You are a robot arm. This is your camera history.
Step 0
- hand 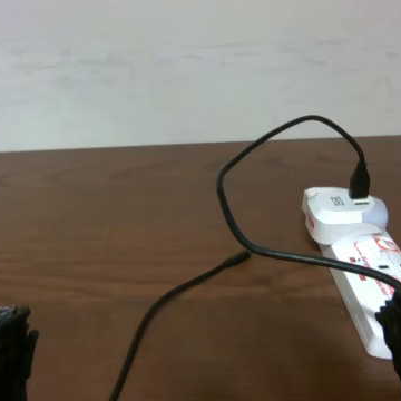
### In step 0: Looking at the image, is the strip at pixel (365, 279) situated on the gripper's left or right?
right

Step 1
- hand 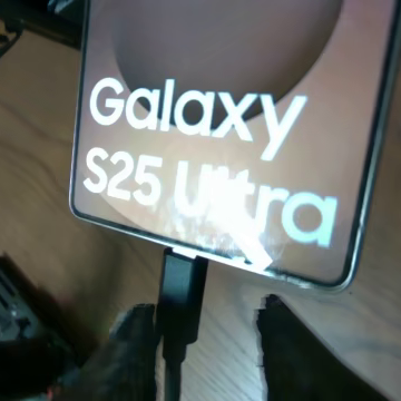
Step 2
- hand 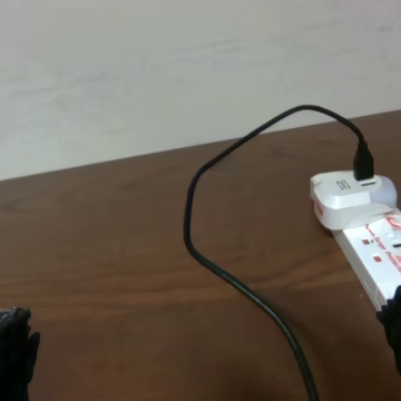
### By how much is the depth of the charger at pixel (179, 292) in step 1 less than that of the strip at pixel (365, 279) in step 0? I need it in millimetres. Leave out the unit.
206

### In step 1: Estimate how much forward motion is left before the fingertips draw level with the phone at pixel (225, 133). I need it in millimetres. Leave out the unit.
6

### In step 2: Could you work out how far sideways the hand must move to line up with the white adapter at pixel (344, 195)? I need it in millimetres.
right 134

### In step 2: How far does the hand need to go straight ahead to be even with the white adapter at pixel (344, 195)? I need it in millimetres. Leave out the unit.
227

